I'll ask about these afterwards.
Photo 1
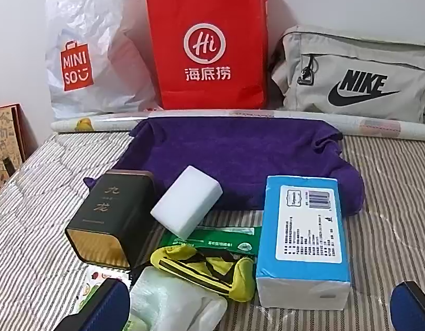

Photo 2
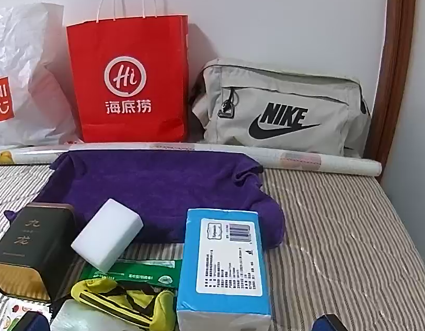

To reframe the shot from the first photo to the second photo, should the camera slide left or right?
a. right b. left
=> a
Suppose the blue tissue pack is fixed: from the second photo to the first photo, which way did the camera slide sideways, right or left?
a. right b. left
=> b
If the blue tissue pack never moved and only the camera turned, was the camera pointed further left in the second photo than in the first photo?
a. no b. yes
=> a
